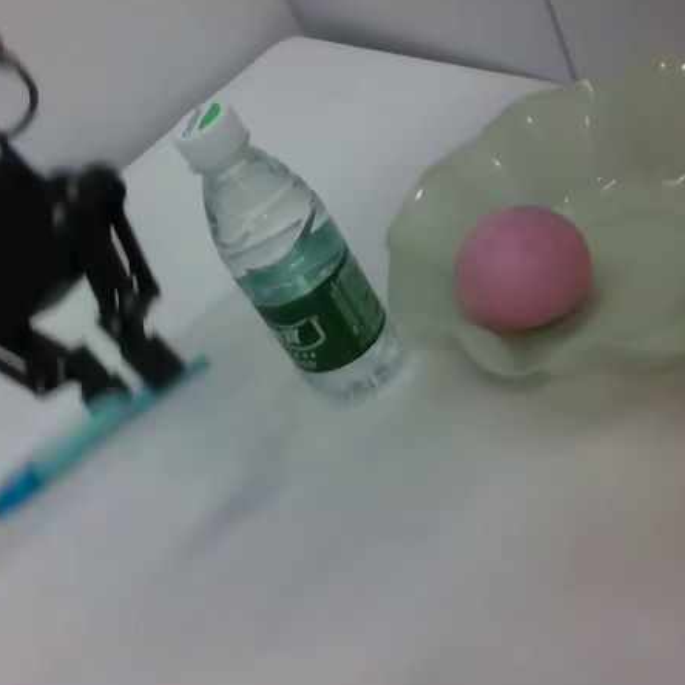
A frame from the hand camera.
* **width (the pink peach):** 6.4 centimetres
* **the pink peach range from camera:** 44.5 centimetres
